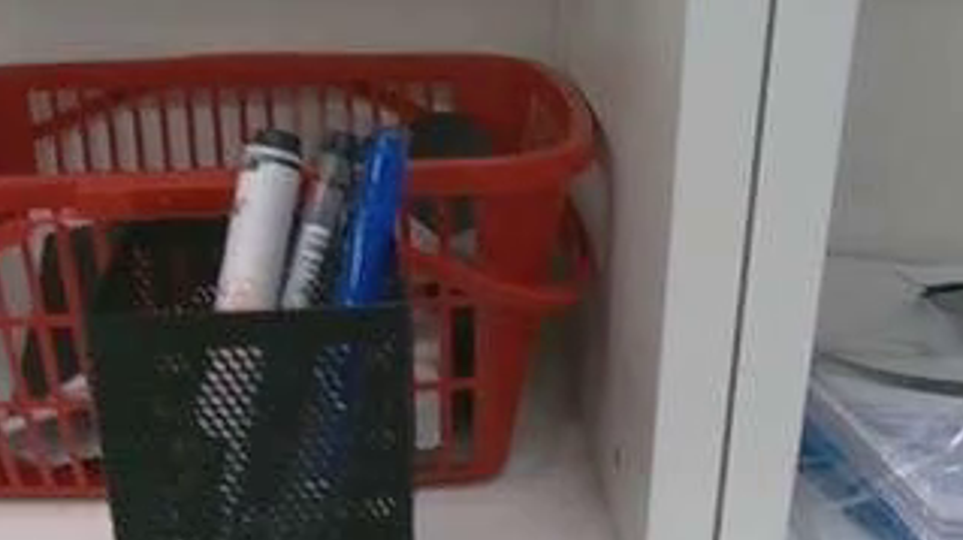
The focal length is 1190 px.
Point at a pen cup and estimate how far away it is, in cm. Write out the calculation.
Position in the image: (258, 493)
Edge pixels: (108, 466), (413, 455)
Size in pixels = √((413 - 108)² + (466 - 455)²) = 305 px
True size ≈ 7.0 cm
Depth = focal length × true size / size in pixels = 1190 × 7.0 / 305 = 27.3 cm
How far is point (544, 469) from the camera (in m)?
0.411
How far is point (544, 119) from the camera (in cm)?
43.9
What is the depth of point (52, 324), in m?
0.354
